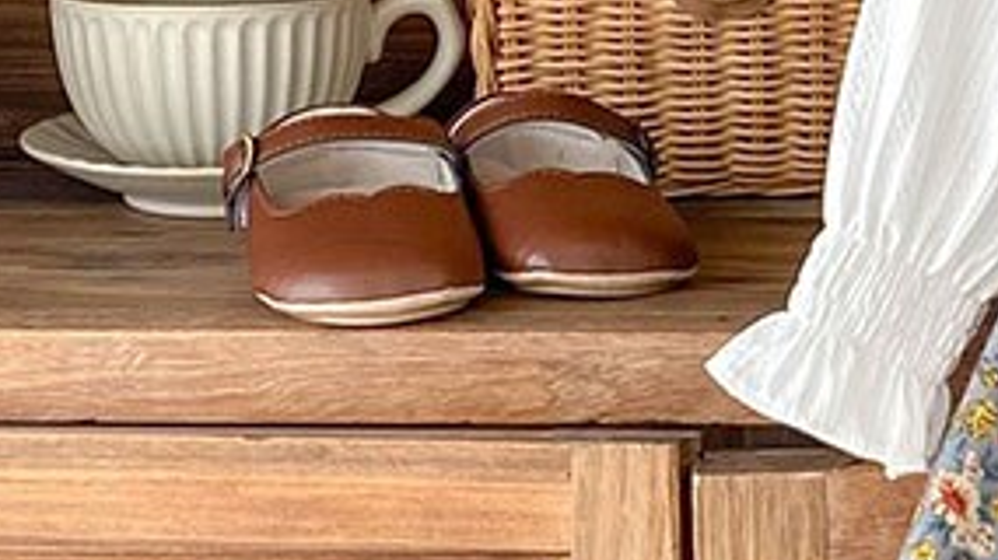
| depth of the white ceramic cup at pixel (229, 50) | 1.58 m |
